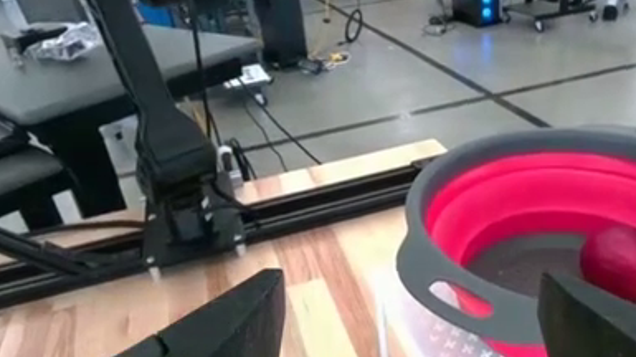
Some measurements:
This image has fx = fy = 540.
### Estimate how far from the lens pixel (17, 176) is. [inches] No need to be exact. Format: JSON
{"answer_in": 33}

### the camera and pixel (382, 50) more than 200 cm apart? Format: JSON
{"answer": true}

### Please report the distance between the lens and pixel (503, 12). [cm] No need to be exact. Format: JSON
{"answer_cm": 490}

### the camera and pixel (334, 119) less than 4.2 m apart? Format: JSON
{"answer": true}

